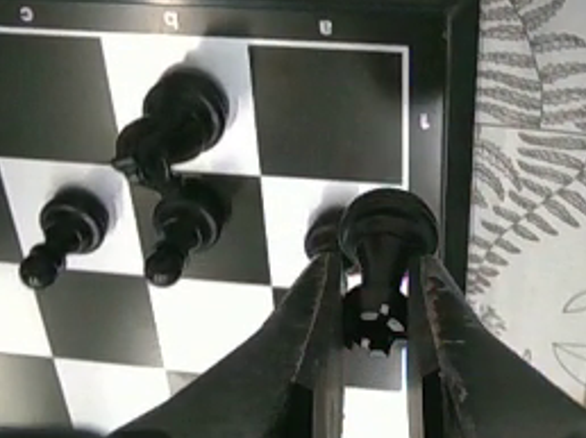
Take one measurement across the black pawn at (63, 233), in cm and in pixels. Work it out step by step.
Physical span ≈ 2.5 cm
Endpoints: (21, 276), (98, 199)
Span in pixels = √((98 − 21)² + (276 − 199)²) = 109 px
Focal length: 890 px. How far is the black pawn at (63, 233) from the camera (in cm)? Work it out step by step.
Distance from the camera = focal length × physical span ÷ span in pixels = 890 × 2.5 ÷ 109 = 20.4 cm
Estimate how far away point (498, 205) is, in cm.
21.1
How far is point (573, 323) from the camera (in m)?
0.226
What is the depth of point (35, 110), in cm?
19.6
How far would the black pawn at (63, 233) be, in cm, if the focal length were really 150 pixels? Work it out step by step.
Distance from the camera = focal length × physical span ÷ span in pixels = 150 × 2.5 ÷ 109 = 3.4 cm
